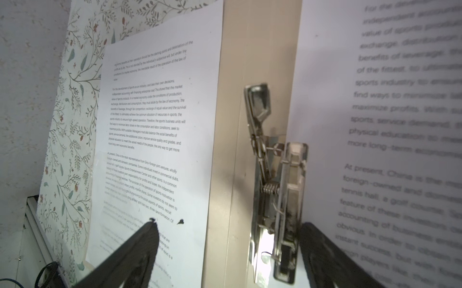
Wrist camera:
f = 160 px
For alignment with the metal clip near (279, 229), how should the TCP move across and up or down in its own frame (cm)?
2.8 cm right; 0.9 cm up.
